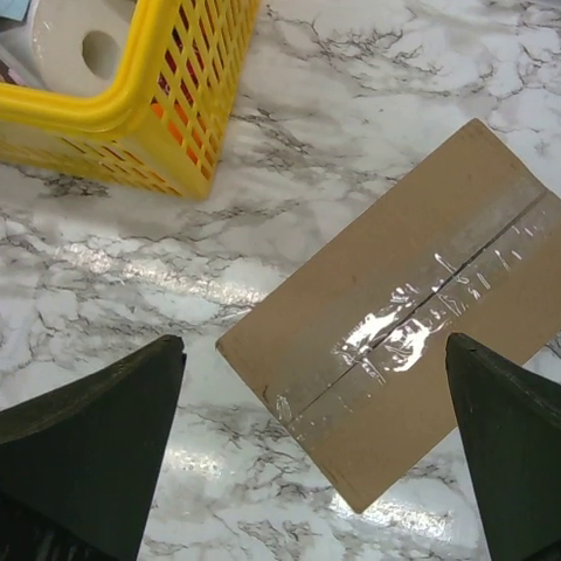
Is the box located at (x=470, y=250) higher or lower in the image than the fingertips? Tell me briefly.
The box located at (x=470, y=250) is higher in the image.
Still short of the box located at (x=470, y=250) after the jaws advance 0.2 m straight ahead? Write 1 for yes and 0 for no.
0
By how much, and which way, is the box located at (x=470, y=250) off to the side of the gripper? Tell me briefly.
Just about 0.111 m right.
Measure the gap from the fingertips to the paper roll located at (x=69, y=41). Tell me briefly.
Approximately 0.352 m.
